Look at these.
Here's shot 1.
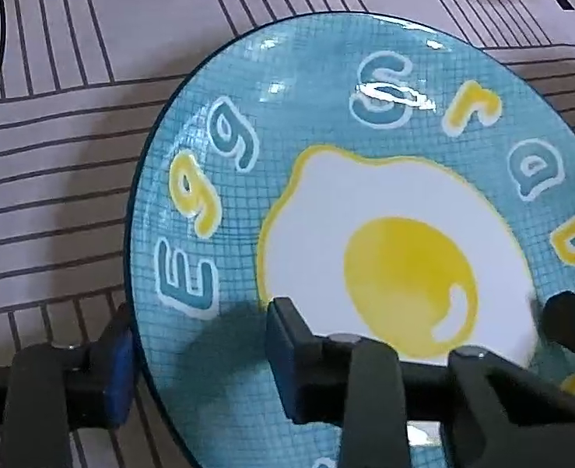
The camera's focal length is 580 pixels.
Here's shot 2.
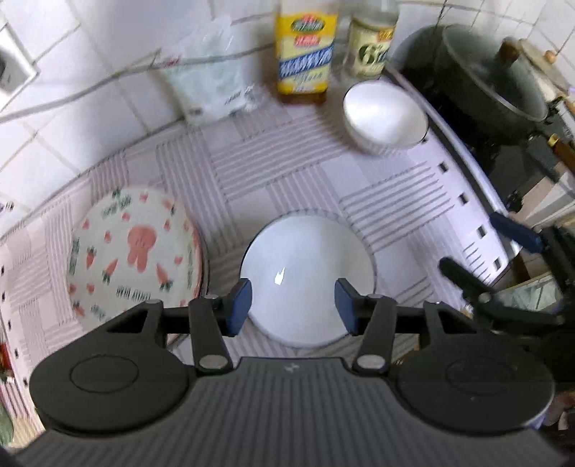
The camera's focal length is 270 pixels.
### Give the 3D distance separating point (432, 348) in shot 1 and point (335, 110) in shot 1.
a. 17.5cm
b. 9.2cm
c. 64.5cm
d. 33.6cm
b

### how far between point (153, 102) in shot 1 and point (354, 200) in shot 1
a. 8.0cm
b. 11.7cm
a

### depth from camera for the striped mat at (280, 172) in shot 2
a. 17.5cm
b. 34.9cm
b

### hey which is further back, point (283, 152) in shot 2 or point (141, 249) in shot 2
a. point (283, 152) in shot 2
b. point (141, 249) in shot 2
a

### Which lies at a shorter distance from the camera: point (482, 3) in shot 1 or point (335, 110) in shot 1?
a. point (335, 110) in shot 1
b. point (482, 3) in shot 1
a

